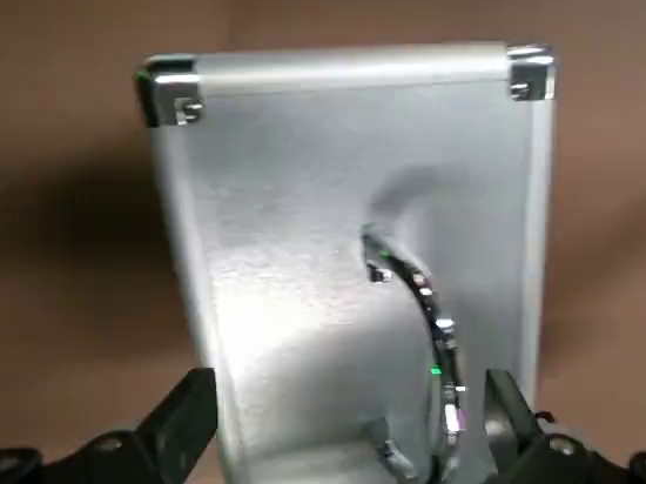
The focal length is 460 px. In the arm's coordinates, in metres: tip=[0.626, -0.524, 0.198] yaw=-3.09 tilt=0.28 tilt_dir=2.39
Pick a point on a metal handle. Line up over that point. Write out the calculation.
Metal handle: pixel (444, 374)
Spot straight below the gripper: (341, 322)
Gap right in the picture ≈ 0.033 m
Gap up in the picture ≈ -0.005 m
Picture right, in the arm's axes = (cos(yaw), sin(yaw)) = (cos(-3.09), sin(-3.09)) = (-0.999, -0.052)
Picture up, in the arm's axes = (-sin(yaw), cos(yaw)) = (0.052, -0.999)
Move = gap right × picture right + gap up × picture up = 0.033 × (-0.999, -0.052) + (-0.005) × (0.052, -0.999) = (-0.033, 0.003) m
Goal = tip + move = (0.626, -0.524) + (-0.033, 0.003) = (0.593, -0.521) m
Length of the move = √((-0.033)² + 0.003²) = 0.033 m
Lined up already (within 0.02 m)? 0.033 ≥ 0.02, so no
